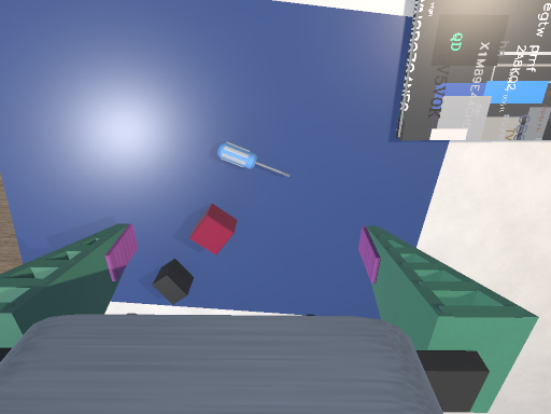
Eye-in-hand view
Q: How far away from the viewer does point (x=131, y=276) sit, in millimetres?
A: 420 mm
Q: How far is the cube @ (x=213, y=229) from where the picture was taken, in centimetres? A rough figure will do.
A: 35 cm
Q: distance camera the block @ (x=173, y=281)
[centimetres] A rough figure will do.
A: 38 cm
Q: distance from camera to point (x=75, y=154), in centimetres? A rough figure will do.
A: 36 cm
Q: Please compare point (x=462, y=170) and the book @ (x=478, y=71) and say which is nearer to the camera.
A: The book @ (x=478, y=71)
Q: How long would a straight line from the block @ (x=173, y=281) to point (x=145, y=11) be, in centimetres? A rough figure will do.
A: 28 cm
